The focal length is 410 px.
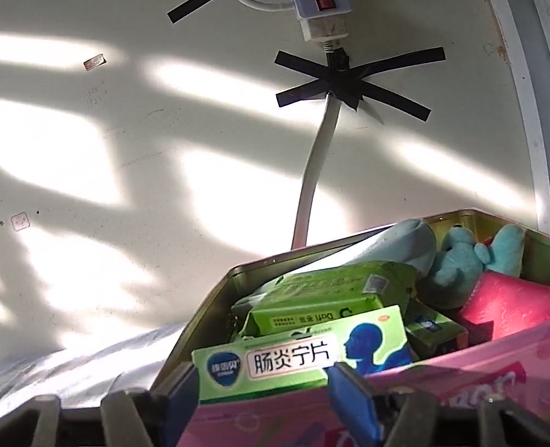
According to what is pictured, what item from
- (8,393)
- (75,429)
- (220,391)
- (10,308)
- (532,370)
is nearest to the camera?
(75,429)

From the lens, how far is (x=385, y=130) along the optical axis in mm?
504

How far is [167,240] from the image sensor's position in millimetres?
537

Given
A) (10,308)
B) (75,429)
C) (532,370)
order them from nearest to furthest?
(75,429)
(532,370)
(10,308)

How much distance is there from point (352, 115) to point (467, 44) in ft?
0.659

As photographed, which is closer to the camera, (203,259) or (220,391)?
(220,391)

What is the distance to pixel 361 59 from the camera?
0.488 meters

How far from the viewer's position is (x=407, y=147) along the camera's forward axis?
50.8 cm

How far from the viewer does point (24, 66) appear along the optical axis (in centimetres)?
48.8

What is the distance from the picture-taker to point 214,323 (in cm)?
37.6

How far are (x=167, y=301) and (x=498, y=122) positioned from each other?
528mm

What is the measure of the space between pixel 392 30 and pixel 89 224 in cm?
48.6

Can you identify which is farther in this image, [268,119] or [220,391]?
[268,119]

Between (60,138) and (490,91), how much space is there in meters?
0.597

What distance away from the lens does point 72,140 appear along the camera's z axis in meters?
0.512

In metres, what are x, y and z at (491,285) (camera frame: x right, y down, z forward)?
(0.164, 0.043, 0.275)

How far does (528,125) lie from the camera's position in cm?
48.2

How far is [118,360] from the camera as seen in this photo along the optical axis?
0.464m

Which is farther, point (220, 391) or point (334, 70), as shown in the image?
point (334, 70)

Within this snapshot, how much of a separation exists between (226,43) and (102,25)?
178mm

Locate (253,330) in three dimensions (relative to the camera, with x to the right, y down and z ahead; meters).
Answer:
(-0.016, 0.080, 0.299)

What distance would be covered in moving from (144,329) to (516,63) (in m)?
0.653

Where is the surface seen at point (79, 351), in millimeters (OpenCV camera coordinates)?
(-292, 183, 534)
